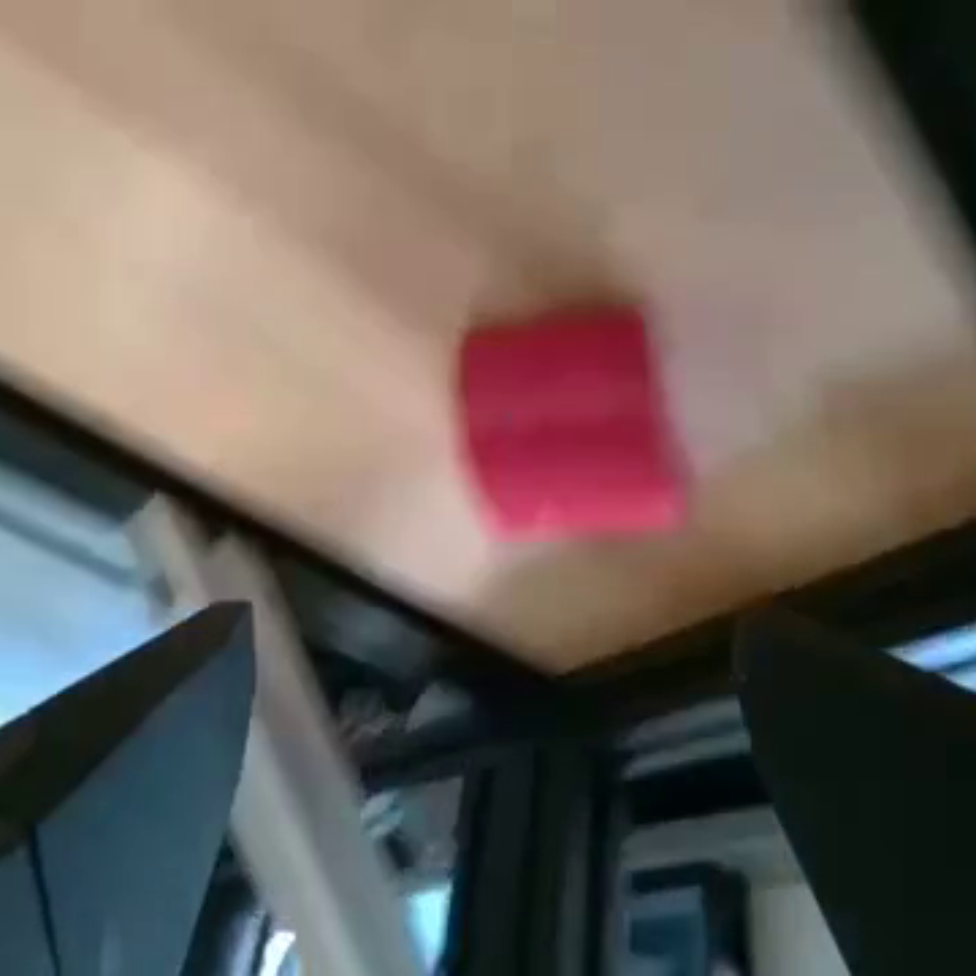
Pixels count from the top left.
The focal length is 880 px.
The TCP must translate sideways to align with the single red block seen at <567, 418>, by 1.1 cm to the right.
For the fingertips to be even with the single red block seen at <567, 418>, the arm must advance 2.8 cm.
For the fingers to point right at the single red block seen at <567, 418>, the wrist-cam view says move up.
